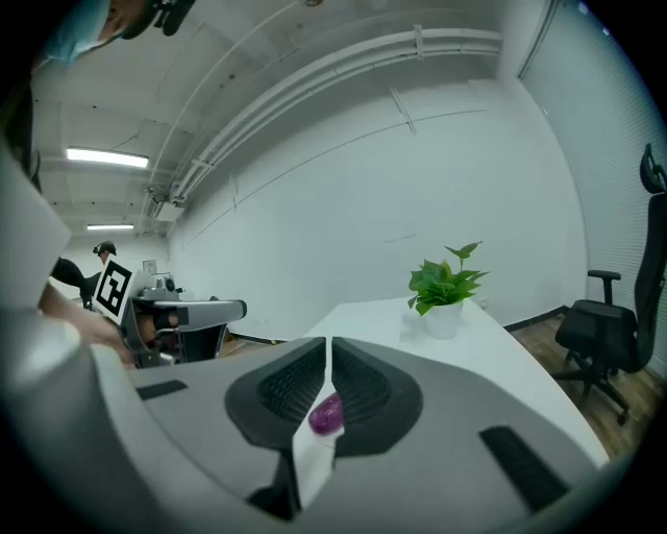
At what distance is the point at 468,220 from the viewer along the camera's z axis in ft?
3.36

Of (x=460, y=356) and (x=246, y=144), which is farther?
(x=246, y=144)

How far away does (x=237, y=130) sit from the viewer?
143.0 centimetres

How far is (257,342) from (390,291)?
7.034 feet

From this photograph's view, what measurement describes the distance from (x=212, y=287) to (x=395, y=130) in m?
3.80

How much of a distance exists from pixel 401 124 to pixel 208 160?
259.4 cm

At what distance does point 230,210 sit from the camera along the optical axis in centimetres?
223.0

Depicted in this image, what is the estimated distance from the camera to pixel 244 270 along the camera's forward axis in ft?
7.15

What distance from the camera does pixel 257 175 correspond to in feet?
6.35

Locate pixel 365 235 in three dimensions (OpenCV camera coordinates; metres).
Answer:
(0.311, -0.257, 1.411)

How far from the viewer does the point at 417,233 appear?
48.04 inches

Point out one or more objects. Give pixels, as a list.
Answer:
- eggplant (325, 414)

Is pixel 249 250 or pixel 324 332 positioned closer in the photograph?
pixel 324 332

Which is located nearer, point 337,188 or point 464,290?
point 464,290

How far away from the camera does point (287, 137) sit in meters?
1.69

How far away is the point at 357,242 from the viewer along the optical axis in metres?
1.45

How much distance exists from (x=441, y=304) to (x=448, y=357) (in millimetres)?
118

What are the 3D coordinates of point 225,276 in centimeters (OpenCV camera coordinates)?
(-184.3, 24.0, 243.2)
